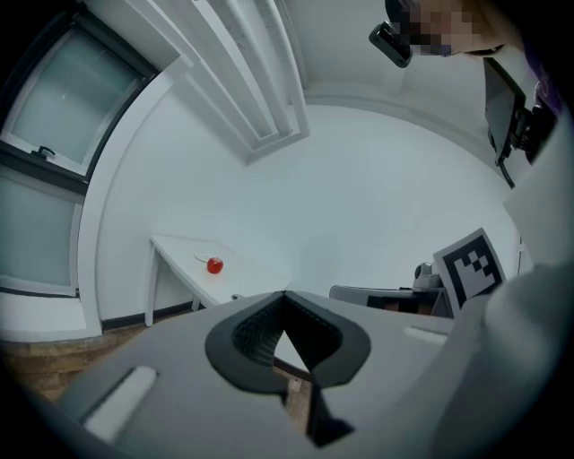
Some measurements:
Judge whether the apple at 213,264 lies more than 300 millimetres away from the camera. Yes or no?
yes
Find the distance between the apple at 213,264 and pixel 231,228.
629 millimetres
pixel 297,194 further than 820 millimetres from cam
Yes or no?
yes
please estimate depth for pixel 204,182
899 millimetres
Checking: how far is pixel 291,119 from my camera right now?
1214 millimetres
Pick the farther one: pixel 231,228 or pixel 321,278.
pixel 231,228
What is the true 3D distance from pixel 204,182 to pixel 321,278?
1115 millimetres
